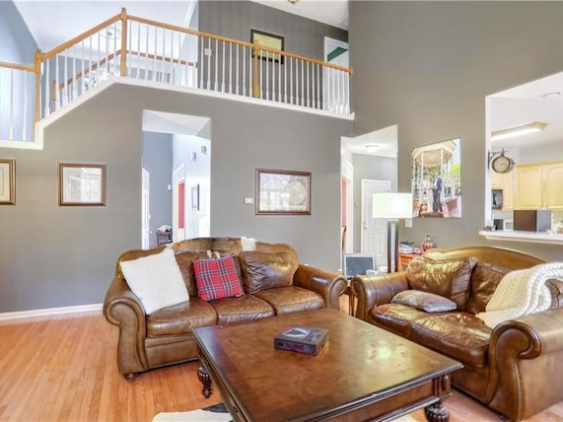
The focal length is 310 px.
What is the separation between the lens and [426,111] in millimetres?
4199

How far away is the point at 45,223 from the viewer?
3.77 meters

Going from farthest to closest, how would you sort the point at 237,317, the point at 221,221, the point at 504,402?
1. the point at 221,221
2. the point at 237,317
3. the point at 504,402

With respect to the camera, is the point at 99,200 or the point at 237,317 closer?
the point at 237,317

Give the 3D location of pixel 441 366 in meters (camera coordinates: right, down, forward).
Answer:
(0.76, 0.74, 1.50)

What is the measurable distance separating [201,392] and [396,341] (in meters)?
1.34

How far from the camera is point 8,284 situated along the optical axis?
3620 millimetres

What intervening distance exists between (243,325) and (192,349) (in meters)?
0.70

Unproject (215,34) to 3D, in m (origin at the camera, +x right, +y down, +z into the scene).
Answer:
(-1.13, -3.04, 5.37)

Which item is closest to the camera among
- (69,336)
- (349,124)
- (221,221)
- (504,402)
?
(504,402)

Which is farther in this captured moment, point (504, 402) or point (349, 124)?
point (349, 124)

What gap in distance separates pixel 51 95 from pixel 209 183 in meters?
3.91

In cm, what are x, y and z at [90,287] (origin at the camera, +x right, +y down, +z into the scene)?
(-243, 97, 397)

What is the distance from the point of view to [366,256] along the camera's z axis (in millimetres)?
3717

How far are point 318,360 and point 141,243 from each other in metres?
3.37

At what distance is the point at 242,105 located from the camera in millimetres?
4753

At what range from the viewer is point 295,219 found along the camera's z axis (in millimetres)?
5146

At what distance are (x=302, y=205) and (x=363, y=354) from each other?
3.67 meters

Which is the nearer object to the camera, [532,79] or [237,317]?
[237,317]

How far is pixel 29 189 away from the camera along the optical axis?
3692mm

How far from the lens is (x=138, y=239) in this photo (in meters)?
4.16

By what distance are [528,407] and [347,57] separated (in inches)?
254

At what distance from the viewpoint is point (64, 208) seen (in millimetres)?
3849
